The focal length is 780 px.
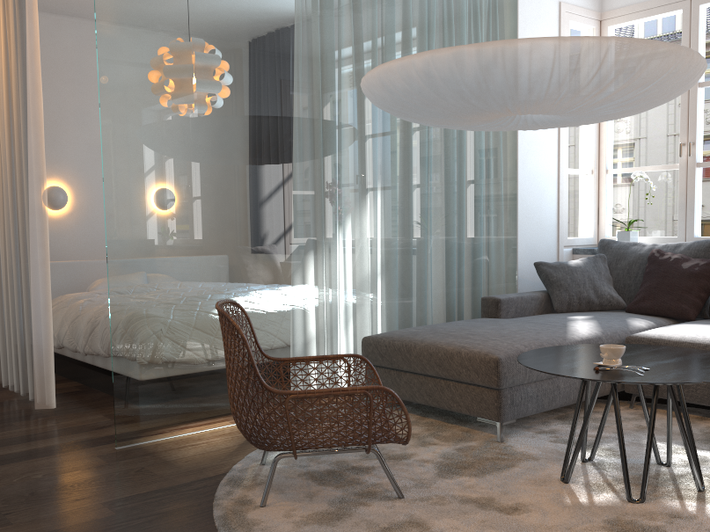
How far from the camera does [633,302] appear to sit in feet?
15.4

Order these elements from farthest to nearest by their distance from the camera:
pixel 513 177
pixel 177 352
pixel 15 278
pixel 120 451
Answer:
pixel 513 177
pixel 15 278
pixel 177 352
pixel 120 451

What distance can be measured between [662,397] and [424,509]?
1.82 meters

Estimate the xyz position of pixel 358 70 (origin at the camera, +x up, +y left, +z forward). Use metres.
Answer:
(1.08, -0.02, 4.38)

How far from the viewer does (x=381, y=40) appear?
4478 mm

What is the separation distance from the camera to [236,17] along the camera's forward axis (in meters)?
3.88

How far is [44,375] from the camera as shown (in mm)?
4123

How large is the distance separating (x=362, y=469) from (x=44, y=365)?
1.97 metres

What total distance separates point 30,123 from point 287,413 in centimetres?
241

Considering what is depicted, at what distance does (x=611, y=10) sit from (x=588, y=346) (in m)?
3.41

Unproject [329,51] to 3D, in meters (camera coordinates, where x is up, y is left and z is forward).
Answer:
(1.15, 0.14, 4.25)

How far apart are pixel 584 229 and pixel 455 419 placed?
38.3 metres

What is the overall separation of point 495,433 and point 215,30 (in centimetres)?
235

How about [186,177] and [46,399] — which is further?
[46,399]

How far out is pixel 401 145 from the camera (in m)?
4.60

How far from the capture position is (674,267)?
181 inches

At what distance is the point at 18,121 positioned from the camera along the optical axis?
14.0 feet

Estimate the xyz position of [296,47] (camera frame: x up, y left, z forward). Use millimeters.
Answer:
(1135, 302, 4113)

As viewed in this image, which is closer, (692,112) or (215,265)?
(215,265)

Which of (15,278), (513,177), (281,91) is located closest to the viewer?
(281,91)

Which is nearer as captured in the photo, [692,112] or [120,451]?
[120,451]

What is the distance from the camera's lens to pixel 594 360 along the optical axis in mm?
2922

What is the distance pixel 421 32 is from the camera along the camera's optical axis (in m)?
4.68
